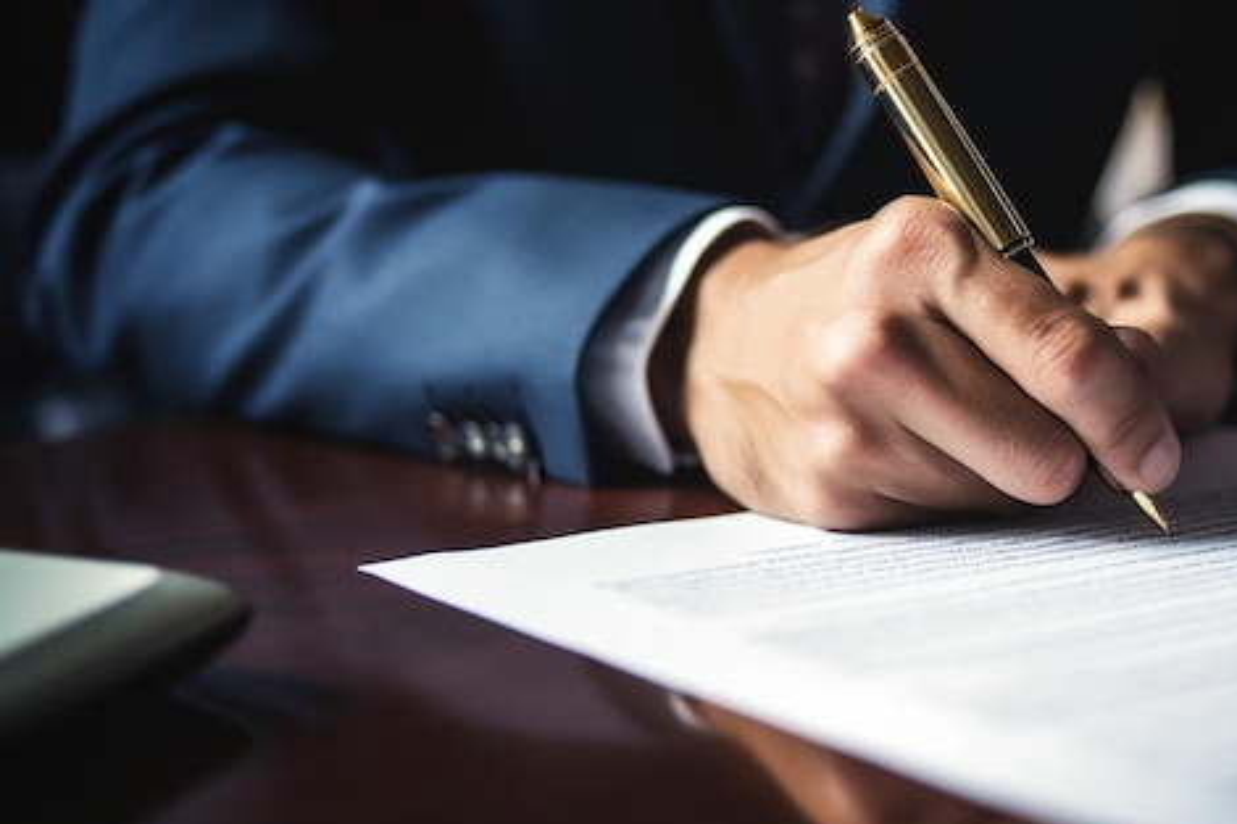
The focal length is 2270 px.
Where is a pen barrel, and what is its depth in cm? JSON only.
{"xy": [935, 135], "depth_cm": 60.0}
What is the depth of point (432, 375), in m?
0.731
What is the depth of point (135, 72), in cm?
86.4
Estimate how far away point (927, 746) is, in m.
0.452
